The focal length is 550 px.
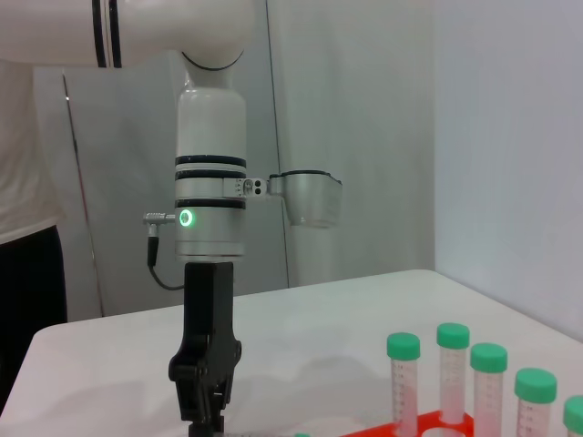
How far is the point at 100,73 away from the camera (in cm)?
203.5

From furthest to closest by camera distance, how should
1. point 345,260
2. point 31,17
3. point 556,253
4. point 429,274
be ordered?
point 345,260, point 429,274, point 556,253, point 31,17

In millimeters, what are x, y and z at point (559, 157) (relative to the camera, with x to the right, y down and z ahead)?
(340, -81, 722)

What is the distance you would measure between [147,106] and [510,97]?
5.164 ft

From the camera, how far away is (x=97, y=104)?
2.032 metres

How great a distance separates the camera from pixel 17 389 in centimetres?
65.3

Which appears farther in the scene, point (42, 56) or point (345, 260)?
point (345, 260)

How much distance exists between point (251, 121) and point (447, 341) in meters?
1.860

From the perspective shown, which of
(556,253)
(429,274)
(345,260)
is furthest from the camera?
(345,260)

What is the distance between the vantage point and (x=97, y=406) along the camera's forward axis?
612 mm

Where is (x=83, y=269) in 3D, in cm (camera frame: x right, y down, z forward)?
(-79.1, 18.4, 205.2)

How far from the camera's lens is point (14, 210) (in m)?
1.069

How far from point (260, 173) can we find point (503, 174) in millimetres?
1449

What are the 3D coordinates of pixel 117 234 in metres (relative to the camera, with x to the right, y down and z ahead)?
(-0.678, 0.054, 2.093)

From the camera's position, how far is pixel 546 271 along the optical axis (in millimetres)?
770

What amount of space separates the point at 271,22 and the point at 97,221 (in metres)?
0.997

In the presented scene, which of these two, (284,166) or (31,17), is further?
(284,166)

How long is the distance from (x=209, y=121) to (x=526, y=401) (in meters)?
0.296

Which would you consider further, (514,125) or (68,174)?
(68,174)

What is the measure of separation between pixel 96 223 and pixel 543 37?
1.723m

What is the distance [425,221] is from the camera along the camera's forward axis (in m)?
1.147

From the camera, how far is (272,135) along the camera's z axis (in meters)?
2.203

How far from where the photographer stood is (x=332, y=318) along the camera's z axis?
0.842 metres
